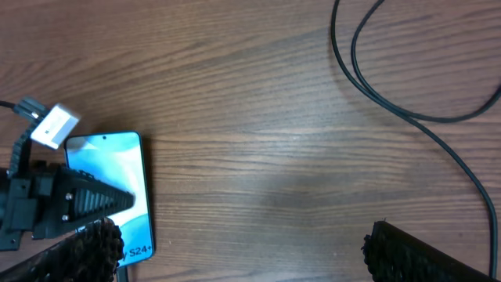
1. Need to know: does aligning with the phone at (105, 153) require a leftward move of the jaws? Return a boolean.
true
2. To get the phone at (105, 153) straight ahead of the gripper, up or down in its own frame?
down
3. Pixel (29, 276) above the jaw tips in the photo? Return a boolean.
false
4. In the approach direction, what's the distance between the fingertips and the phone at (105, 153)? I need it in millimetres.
about 182 millimetres
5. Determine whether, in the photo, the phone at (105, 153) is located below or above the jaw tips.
above
